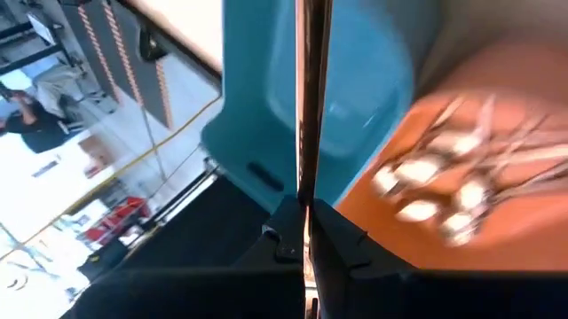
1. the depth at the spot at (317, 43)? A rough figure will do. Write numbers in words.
sixty-nine millimetres
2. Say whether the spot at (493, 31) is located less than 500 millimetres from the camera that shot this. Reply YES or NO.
YES
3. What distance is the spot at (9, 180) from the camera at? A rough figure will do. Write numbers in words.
three thousand eight hundred one millimetres
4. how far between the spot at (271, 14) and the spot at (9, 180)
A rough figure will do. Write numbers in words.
five thousand ninety-seven millimetres
